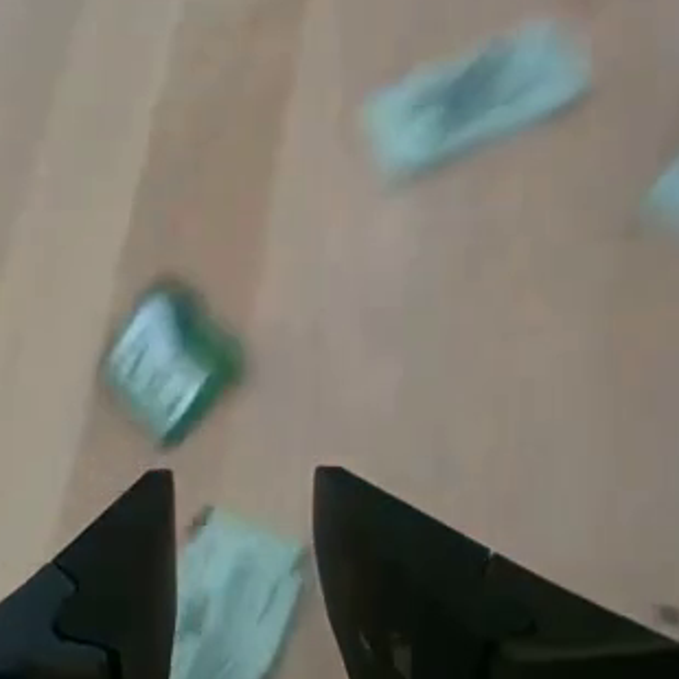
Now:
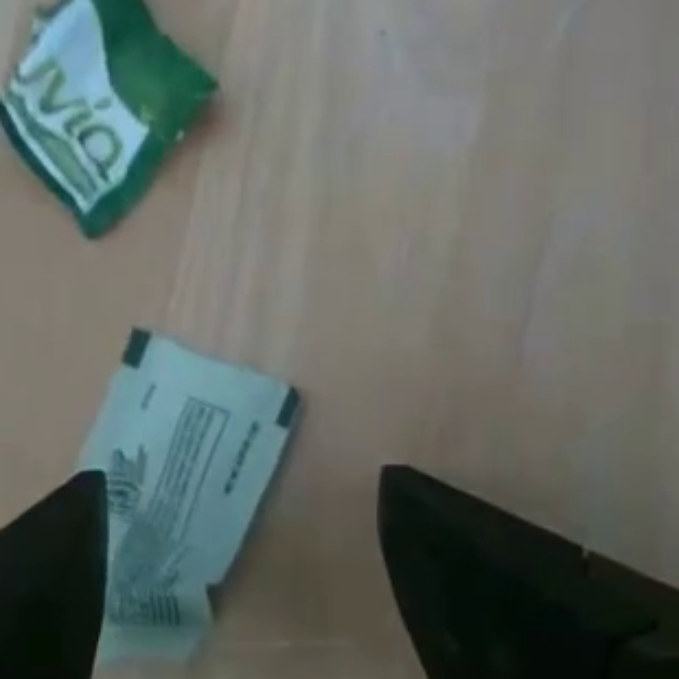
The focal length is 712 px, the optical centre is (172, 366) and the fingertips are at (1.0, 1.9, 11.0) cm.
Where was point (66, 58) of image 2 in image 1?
[148, 336]
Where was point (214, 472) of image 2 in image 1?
[252, 609]
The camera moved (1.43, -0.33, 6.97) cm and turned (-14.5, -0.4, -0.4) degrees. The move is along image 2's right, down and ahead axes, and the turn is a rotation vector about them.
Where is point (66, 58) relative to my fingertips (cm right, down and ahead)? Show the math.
Match in image 1: (148, 336)
Lens distortion: small
With the camera's turn undone = (148, 336) rotated by (14.5, 0.4, 0.4) degrees = (153, 149)
Shift in y = 149 − 58 = 91 px
Pixels from centre = 149 − 366 = -217 px
Depth = (focal length × move down − pixels from centre × move ahead) / shift = (712 × (-0.33) − (-217) × 6.97) / 91 = (-234.96 − (-1512.49)) / 91 = 1277.53 / 91 = 14.0 cm
Right of the camera = (x − centre x) × depth / focal length = (66 − 172) × 14.0 / 712 = -2.1 cm
Down from the camera = (y − centre y) × depth / focal length = (58 − 366) × 14.0 / 712 = -6.1 cm
Offset = (right, down, depth) − fingertips = (-2.1, -6.1, 14.0) − (1.0, 1.9, 11.0) = (-3.1, -8.0, 3.0) cm
If I closed now, would that point be between the fingertips? no
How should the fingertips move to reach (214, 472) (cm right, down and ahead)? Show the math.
Match in image 1: (252, 609)
Lens distortion: small
With the camera's turn undone = (252, 609) rotated by (14.5, 0.4, 0.4) degrees = (252, 421)
Shift in y = 421 − 472 = -51 px
Pixels from centre = 421 − 366 = 55 px
Depth = (focal length × move down − pixels from centre × move ahead) / shift = (712 × (-0.33) − 55 × 6.97) / (-51) = (-234.96 − 383.35) / (-51) = -618.31 / (-51) = 12.1 cm
Right of the camera = (x − centre x) × depth / focal length = (214 − 172) × 12.1 / 712 = 0.7 cm
Down from the camera = (y − centre y) × depth / focal length = (472 − 366) × 12.1 / 712 = 1.8 cm
Offset = (right, down, depth) − fingertips = (0.7, 1.8, 12.1) − (1.0, 1.9, 11.0) = (-0.3, -0.1, 1.1) cm
If I closed now, would that point be between the fingertips? maybe
